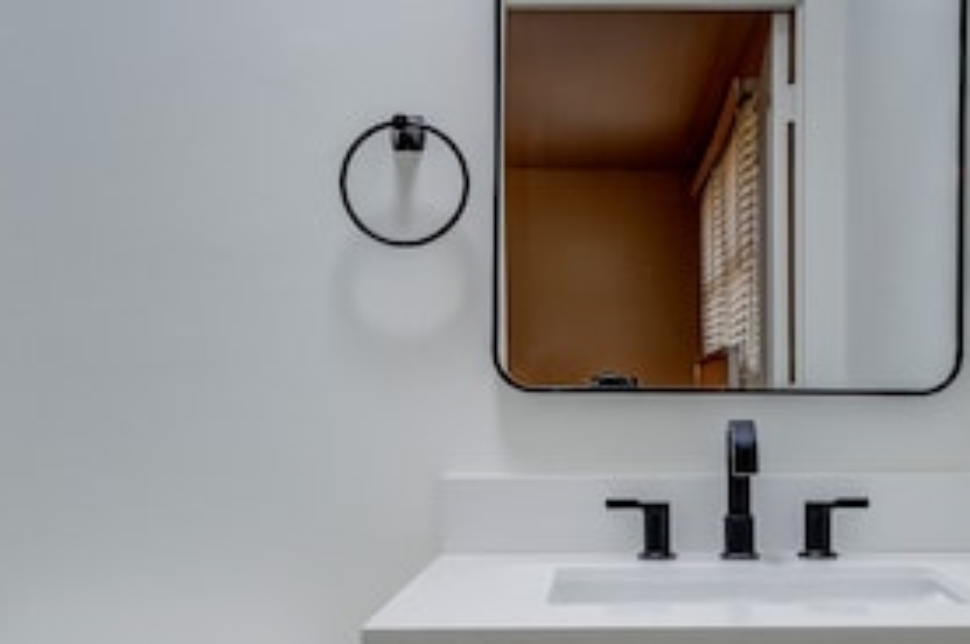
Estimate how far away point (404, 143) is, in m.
1.470
